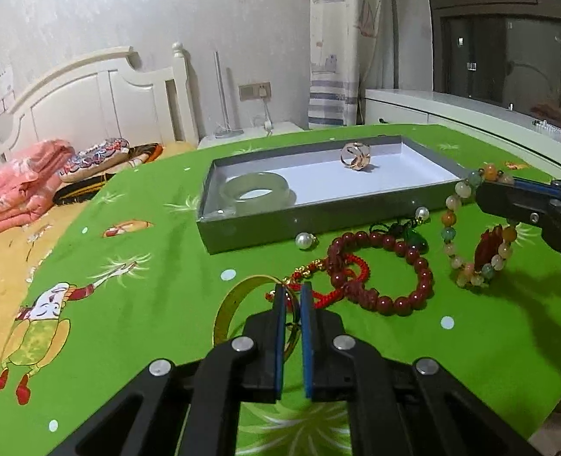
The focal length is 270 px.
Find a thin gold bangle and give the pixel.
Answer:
[228,310]

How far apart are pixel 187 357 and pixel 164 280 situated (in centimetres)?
7.9

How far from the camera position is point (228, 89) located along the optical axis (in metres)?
1.291

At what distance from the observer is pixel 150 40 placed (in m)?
1.043

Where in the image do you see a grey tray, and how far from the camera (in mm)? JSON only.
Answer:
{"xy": [316, 223], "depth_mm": 226}

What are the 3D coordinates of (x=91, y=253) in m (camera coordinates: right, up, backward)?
(-0.214, -0.029, -0.246)

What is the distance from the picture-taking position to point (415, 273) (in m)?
0.178

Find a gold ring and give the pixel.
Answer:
(355,157)

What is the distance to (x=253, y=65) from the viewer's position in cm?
124.6

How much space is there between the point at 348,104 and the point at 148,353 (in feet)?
3.468

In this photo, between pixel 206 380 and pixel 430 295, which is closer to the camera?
pixel 206 380

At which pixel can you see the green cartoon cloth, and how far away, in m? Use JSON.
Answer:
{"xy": [143, 310], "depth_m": 0.177}

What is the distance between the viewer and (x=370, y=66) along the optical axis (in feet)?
2.885

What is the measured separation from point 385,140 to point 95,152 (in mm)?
1133

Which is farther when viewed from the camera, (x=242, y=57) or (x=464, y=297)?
(x=242, y=57)

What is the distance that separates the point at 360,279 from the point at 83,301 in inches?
9.20

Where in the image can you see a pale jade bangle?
(258, 197)

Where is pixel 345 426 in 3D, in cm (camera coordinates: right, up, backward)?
(3.0, -9.5, -10.0)

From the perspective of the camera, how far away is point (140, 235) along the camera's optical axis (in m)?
0.266

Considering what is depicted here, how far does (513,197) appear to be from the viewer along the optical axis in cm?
9.4

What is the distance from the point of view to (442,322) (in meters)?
0.139

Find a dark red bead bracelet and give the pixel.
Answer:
(381, 271)

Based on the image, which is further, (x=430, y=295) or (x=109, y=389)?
(x=430, y=295)
